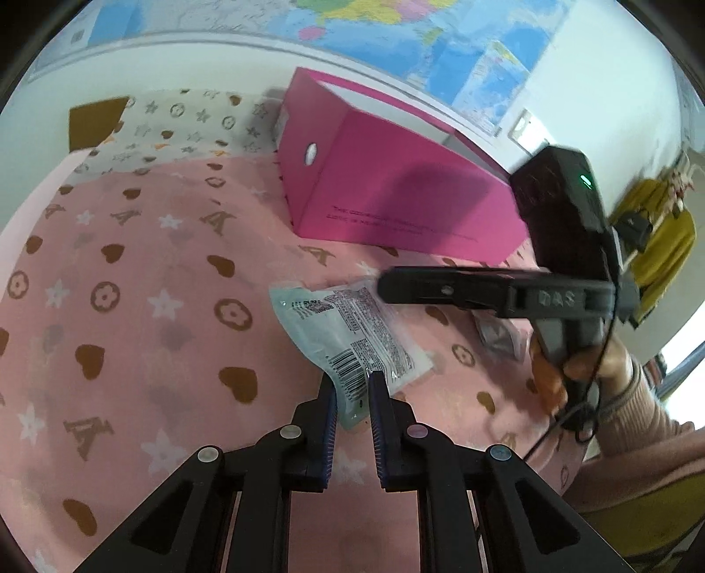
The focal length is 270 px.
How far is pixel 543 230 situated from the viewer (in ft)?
0.474

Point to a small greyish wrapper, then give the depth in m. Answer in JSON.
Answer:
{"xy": [498, 335], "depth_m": 0.197}

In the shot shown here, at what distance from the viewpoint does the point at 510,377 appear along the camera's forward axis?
19.4 centimetres

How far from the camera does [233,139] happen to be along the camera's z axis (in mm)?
267

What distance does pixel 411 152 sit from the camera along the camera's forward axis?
0.512 feet

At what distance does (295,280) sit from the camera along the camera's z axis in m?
0.167

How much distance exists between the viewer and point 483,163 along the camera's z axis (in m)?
0.333

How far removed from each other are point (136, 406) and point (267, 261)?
117 mm

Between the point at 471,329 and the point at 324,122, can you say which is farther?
the point at 471,329

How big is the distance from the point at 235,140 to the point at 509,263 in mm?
412

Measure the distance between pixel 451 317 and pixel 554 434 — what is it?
0.476 feet

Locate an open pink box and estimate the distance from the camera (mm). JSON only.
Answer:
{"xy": [397, 199], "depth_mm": 190}

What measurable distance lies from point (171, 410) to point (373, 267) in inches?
6.64

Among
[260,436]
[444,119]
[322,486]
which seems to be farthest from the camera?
[444,119]

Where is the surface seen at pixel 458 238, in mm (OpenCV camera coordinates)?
(107, -71, 255)

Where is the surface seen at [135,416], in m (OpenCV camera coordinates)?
(-0.092, 0.046, 0.081)

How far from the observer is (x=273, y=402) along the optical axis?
0.378 ft

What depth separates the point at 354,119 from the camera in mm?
128

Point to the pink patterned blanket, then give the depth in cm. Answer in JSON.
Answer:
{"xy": [132, 309], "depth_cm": 10.8}

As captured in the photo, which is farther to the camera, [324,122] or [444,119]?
[444,119]

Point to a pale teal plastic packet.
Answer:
(348, 335)
